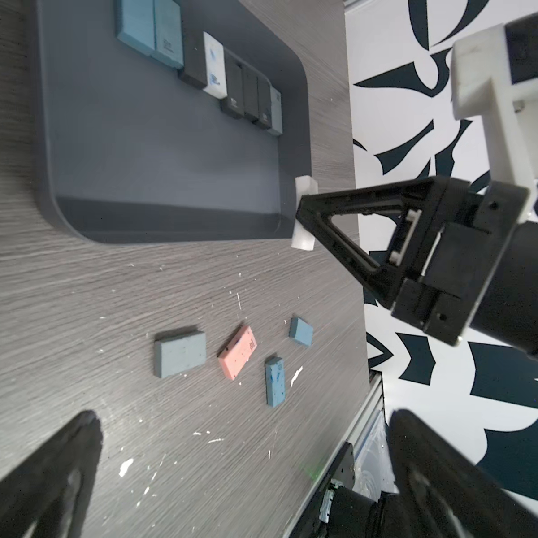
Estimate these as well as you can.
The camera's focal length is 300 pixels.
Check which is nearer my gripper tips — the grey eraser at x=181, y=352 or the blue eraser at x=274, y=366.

grey eraser

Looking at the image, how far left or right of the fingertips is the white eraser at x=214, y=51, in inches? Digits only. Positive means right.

-0.8

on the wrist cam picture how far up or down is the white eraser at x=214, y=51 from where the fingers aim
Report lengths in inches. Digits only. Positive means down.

-4.8

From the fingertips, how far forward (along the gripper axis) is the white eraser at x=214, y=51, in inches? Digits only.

9.9

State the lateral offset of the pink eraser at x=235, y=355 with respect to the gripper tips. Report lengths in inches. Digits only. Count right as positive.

-0.1

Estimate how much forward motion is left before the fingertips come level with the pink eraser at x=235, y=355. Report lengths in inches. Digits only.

6.0

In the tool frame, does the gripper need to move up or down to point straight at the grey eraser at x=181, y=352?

down

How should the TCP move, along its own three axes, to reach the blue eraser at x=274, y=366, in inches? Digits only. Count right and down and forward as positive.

[1.6, 6.4, 7.3]

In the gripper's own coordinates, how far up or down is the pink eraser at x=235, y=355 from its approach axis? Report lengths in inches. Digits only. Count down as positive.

4.6

